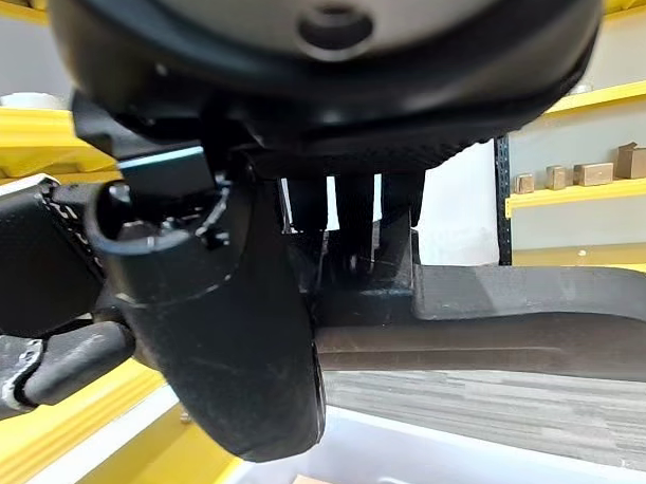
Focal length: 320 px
[request] dist the point at <637, 420> to the point at <254, 234>? Use millimeters.
[reply] approximately 1128 mm
[request] How far does the point at <548, 355> lie from the point of view of this shot? Use millimeters.
[reply] approximately 123 mm
[request] distance from camera to the point at <162, 334>? Use millimeters.
[reply] approximately 69 mm
[request] From the camera, how far is the point at <637, 420>? Use millimeters.
[reply] approximately 743 mm
[request] Range to the point at <254, 234>? Use millimeters.
[reply] approximately 67 mm
[request] Quick sanity check: the point at <314, 104> more than 130 mm out from the camera?
[reply] no
